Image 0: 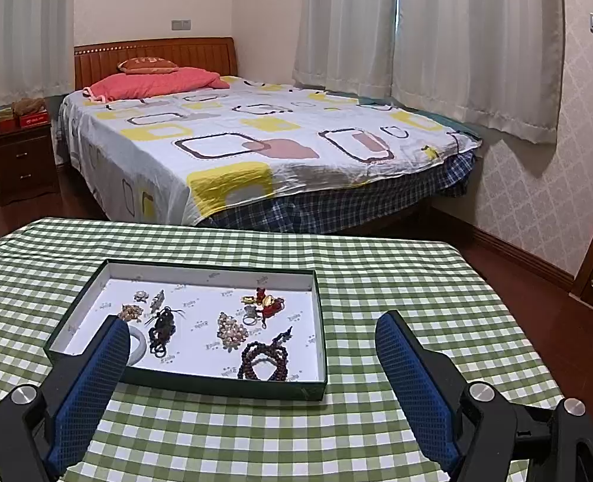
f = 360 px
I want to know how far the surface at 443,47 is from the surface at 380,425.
1.69 meters
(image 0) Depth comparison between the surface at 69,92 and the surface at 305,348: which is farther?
The surface at 69,92
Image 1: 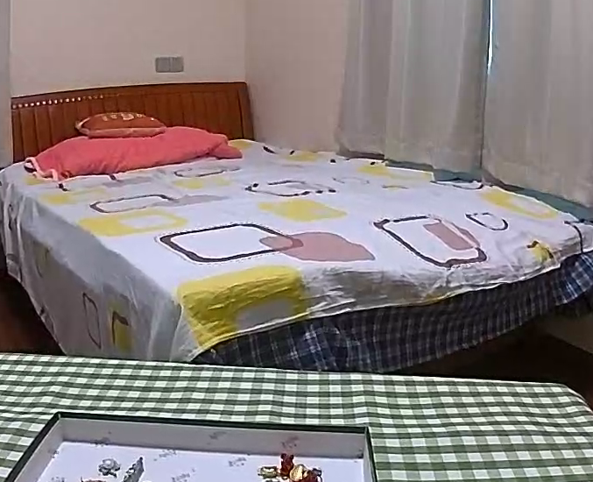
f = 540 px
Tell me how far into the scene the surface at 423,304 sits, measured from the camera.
1.04 meters
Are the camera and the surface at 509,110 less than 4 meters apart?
Yes
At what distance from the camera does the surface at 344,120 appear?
2.41 meters
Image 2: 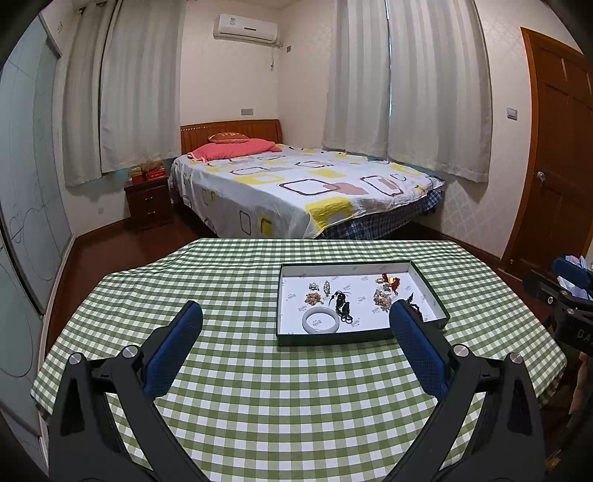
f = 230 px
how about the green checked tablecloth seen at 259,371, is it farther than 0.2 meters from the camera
Yes
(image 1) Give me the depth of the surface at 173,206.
1.36 meters
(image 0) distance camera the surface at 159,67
2.11 meters
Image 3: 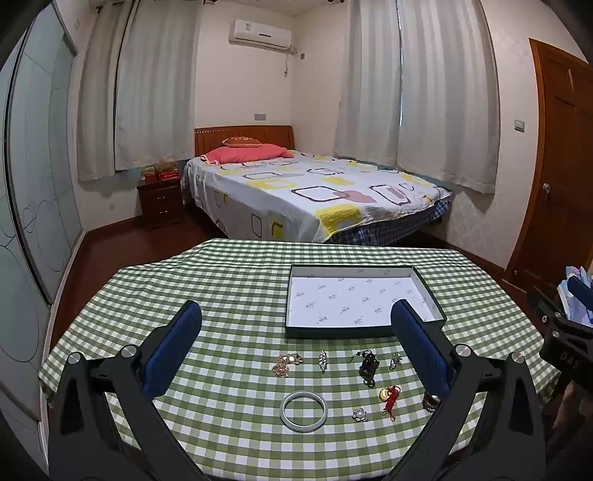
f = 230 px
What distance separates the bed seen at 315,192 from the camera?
1.05 meters
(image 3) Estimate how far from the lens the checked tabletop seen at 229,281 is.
0.54 meters
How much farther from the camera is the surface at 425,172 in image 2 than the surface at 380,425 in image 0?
1.24 meters
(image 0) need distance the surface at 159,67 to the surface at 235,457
2.42 meters
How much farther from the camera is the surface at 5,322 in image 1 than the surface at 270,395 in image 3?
1.73 meters
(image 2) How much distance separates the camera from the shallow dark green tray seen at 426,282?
0.45 meters
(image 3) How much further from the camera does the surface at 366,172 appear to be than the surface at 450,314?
1.32 meters
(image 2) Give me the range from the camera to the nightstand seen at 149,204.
1.84 meters
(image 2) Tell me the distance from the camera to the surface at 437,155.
1.42 meters
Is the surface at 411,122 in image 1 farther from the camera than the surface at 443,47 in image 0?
Yes
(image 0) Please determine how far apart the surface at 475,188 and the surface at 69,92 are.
2.59 meters
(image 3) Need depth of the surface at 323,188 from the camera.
1.12 meters
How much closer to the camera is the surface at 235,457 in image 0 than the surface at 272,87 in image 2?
2.29 meters
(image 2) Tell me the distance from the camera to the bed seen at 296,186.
0.99 meters
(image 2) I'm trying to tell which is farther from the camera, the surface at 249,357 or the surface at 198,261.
The surface at 198,261
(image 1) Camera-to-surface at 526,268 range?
1.27 meters
